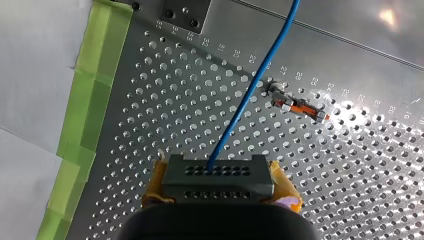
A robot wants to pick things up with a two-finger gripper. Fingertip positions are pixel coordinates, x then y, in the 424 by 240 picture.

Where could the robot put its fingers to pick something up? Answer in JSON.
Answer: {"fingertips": [[284, 121], [300, 84]]}

